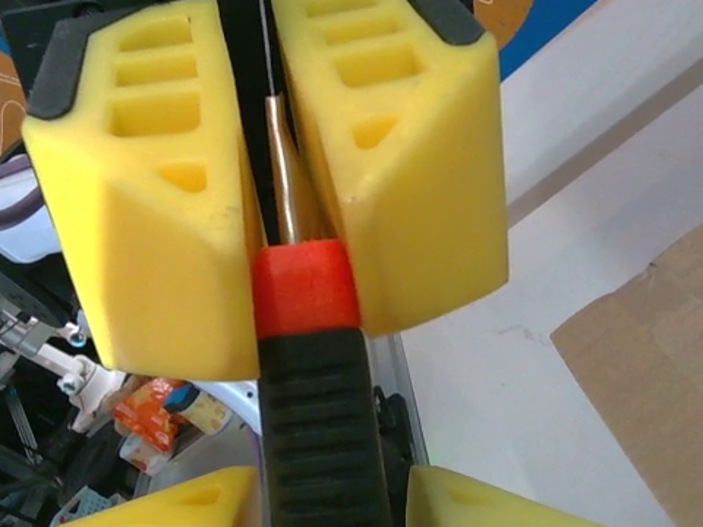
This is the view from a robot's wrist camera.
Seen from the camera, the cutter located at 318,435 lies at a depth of 6.6 cm.
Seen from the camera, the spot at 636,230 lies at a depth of 56.9 cm.
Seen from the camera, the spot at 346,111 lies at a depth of 6.1 cm.
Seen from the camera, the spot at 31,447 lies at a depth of 317.5 cm.
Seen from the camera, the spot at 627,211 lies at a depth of 59.5 cm.
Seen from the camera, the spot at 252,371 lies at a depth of 6.0 cm.
